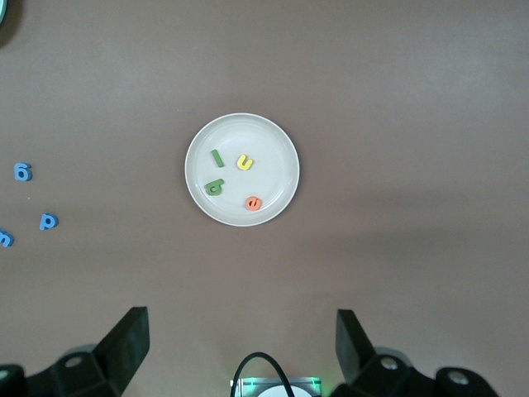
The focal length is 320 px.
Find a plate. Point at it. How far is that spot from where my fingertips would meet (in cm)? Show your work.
Where the fingertips would meet: pixel (245, 316), depth ≈ 16.4 cm
Plate: pixel (241, 159), depth ≈ 56.8 cm
Forward = object depth - fingertip depth = 56.8 - 16.4 = 40.4 cm
Right of the fingertips ≈ -3.3 cm
Down from the fingertips ≈ -13.2 cm
Total distance = √(forward² + right² + down²) = √(40.4² + (-3.3)² + (-13.2)²) = 42.6 cm
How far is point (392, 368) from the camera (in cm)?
10.1
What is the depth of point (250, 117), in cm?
54.1
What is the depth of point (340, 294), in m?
0.637
